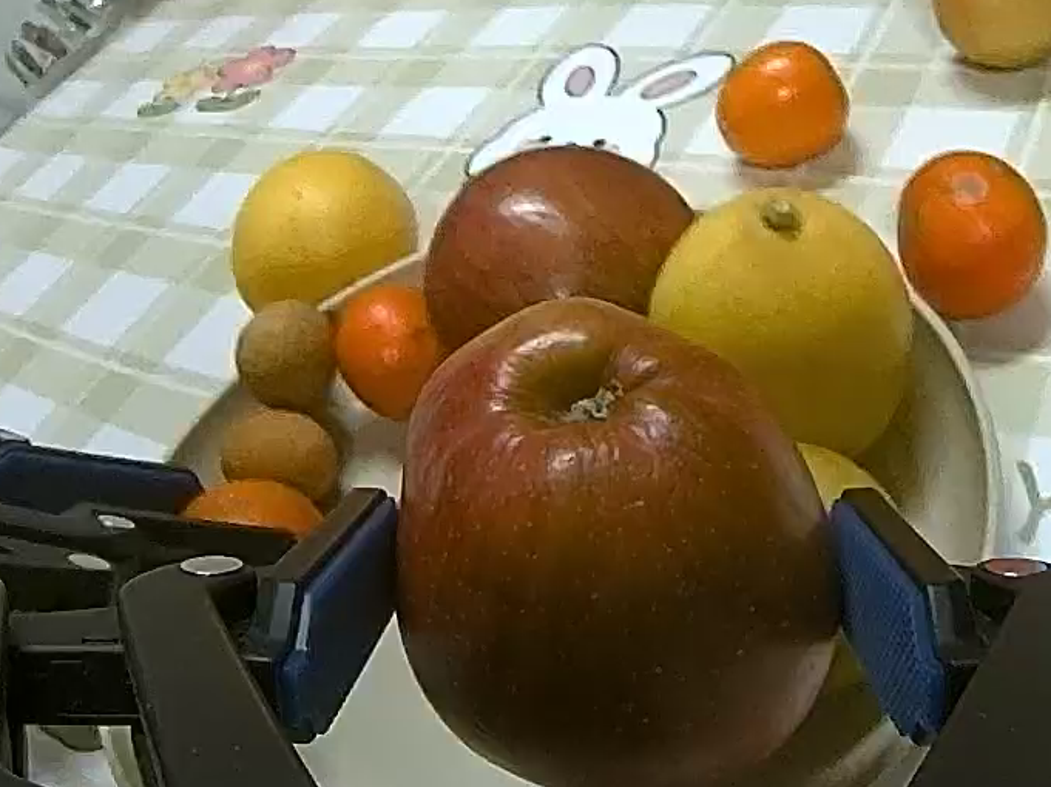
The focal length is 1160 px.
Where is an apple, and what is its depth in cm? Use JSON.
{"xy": [611, 547], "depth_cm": 11.4}
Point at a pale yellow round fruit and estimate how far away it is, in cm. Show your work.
Pixel: (329, 218)
Opposite edges: (232, 268), (395, 180)
Apparent size = √((395 - 232)² + (268 - 180)²) = 185 px
Real size ≈ 5.2 cm
Distance = focal length · real size / apparent size = 1160 · 5.2 / 185 = 32.6 cm
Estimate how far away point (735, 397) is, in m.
0.128
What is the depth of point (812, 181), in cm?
32.9
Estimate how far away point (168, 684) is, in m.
0.075
